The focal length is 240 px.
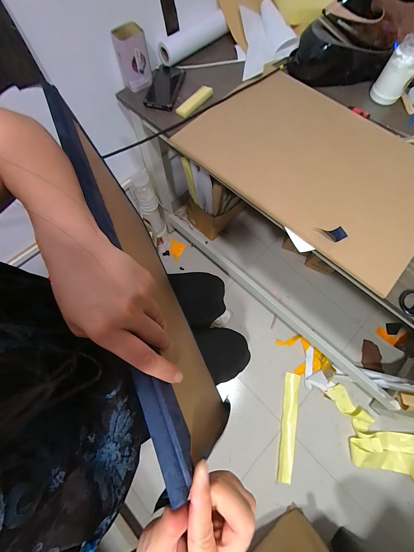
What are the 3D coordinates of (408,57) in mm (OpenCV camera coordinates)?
(493, -535, 583)

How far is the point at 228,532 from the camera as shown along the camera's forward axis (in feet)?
0.58

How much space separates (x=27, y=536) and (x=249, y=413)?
102.0cm

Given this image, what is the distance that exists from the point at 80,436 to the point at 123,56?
0.79 m

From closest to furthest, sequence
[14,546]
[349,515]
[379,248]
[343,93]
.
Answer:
1. [14,546]
2. [379,248]
3. [343,93]
4. [349,515]

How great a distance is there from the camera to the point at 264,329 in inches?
45.37

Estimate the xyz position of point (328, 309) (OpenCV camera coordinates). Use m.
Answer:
(0.606, 0.168, 1.192)

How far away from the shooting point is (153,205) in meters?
1.02

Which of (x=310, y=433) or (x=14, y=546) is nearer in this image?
(x=14, y=546)

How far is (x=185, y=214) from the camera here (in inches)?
50.21

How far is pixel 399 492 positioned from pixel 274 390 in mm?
578

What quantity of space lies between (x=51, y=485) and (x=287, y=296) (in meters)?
1.18

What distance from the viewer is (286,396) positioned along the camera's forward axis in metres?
1.05

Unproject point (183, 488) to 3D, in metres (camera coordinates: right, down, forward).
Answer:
(-0.017, 0.154, 0.173)

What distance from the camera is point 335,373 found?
41.65 inches

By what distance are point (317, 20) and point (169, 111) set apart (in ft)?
1.44

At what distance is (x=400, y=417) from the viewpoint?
89.8cm

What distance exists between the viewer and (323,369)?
108.0cm

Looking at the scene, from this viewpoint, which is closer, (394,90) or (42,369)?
(42,369)

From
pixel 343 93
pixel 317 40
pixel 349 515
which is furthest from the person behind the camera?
pixel 349 515

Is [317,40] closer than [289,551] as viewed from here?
Yes

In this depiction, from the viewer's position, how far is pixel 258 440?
1.01m

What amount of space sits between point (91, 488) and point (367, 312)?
130.2cm
